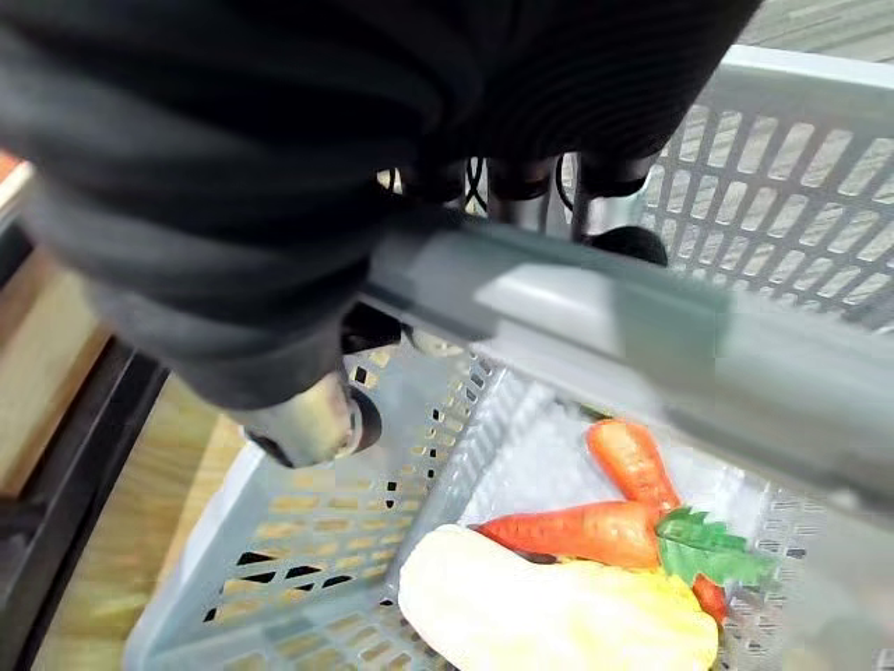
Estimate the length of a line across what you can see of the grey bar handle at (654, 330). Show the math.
Actual span ≈ 2.2 cm
Endpoints: (621, 411), (677, 275)
Span in pixels = √((677 - 621)² + (411 - 275)²) = 147 px
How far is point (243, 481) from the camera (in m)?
0.180
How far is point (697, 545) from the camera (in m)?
0.241
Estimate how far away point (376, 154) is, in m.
0.052
